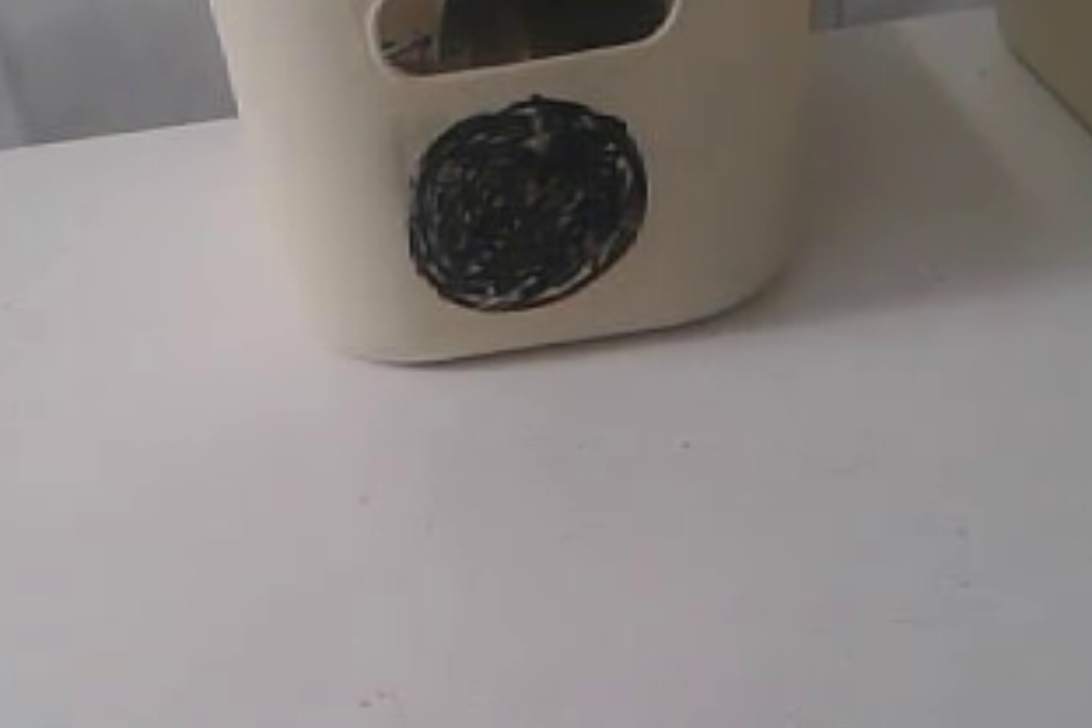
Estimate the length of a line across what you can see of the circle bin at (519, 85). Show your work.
True size ≈ 15.9 cm
Edge pixels: (229, 59), (806, 59)
Size in the image = 806 − 229 = 577 px
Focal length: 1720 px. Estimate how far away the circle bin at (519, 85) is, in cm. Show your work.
Depth = focal length × true size / size in the image = 1720 × 15.9 / 577 = 47.4 cm
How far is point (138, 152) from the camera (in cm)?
69.4
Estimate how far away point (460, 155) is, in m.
0.462
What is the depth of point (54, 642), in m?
0.432
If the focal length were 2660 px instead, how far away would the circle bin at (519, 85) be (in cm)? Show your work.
Depth = focal length × true size / size in the image = 2660 × 15.9 / 577 = 73.3 cm
